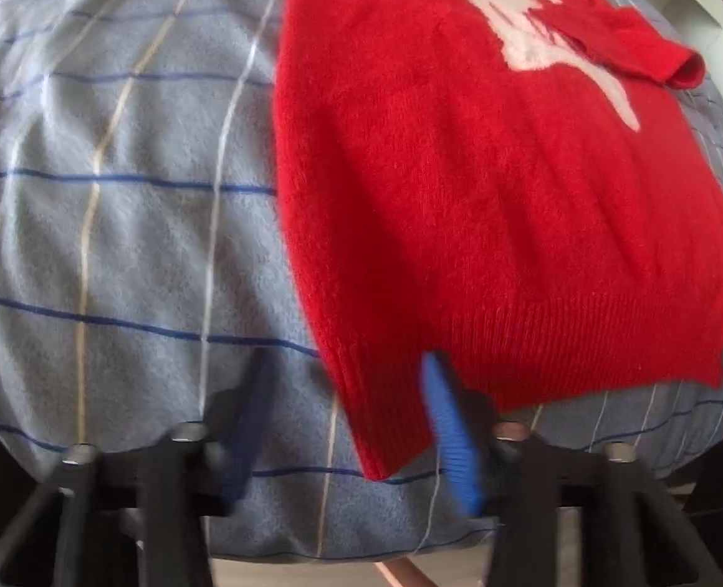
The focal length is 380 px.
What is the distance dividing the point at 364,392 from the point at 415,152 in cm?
8.6

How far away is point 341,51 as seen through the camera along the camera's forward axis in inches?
5.48

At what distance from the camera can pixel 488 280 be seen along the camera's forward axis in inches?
5.10

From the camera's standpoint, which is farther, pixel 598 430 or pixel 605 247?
pixel 598 430

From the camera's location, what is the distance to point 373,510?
0.143 metres

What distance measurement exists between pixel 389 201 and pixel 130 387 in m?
0.112

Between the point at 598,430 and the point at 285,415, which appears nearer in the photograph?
the point at 285,415

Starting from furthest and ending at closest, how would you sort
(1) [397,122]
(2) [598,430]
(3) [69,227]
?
1. (2) [598,430]
2. (1) [397,122]
3. (3) [69,227]

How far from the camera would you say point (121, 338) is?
0.370 feet

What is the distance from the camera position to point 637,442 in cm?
18.2

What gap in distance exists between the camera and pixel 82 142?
0.360 feet

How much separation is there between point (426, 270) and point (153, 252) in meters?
0.092

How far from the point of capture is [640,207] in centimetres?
15.7

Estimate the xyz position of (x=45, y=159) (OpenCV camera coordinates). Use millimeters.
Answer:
(-122, -48, 104)

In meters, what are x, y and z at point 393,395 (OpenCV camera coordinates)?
(0.011, 0.034, 0.126)

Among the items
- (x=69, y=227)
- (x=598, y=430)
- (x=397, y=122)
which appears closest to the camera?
(x=69, y=227)

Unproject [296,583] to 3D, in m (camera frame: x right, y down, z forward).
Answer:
(-0.105, 0.507, 0.520)

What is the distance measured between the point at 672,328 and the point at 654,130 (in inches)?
5.53

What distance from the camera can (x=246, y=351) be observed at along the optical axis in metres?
0.124

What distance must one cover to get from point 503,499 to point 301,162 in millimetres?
112

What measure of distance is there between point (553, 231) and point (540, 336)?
4.2cm

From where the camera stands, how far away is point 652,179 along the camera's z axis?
16.7 centimetres
